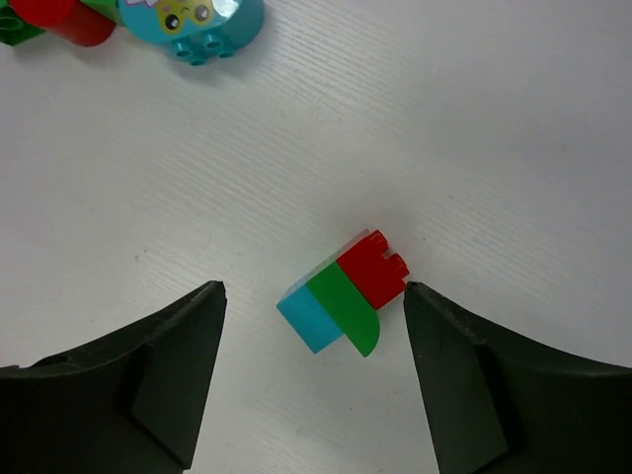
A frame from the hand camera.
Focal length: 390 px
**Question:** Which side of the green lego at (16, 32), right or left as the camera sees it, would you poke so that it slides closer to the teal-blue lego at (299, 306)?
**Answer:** left

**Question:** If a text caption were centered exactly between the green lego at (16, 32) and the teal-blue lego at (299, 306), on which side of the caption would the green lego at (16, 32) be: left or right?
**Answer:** left

